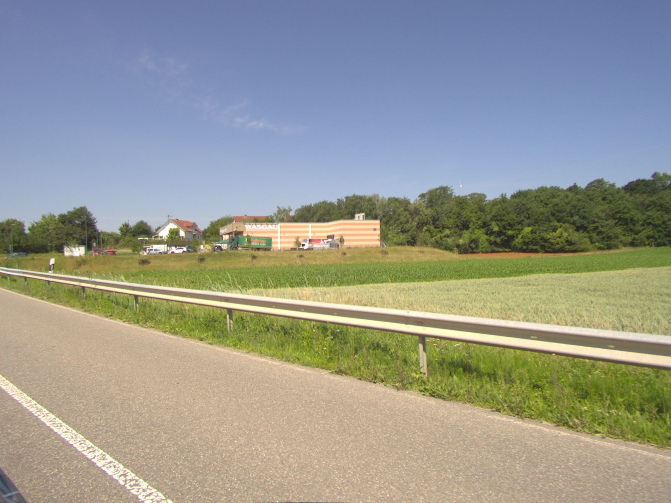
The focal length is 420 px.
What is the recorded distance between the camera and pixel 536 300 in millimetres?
17946

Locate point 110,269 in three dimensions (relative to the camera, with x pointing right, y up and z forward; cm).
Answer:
(-3904, -300, 7029)

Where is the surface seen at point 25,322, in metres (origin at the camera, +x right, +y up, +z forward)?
(-7.18, -1.61, 9.25)

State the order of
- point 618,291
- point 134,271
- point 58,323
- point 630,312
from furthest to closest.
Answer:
point 134,271, point 618,291, point 630,312, point 58,323

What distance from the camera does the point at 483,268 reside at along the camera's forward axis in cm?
5680

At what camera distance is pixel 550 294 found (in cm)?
2012

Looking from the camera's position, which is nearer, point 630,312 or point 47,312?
point 47,312

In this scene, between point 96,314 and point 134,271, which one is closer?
point 96,314

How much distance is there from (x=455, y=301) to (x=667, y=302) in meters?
8.10

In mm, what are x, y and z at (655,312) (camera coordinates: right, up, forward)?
(9707, -1798, 13405)

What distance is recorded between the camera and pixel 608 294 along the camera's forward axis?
2005 centimetres

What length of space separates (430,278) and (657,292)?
67.9 ft

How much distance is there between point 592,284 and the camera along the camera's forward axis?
23.8 m

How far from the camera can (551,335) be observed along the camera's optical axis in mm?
11554

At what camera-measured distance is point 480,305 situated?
53.1 ft

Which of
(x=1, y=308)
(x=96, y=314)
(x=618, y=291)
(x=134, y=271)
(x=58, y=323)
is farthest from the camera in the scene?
(x=134, y=271)

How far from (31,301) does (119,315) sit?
6387 mm

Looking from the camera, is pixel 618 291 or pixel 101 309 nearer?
pixel 101 309

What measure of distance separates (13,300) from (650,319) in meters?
20.0

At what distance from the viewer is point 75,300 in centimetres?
1324

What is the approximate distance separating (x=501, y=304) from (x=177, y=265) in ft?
225

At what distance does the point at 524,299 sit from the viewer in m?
18.4

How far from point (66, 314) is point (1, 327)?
80.3 inches
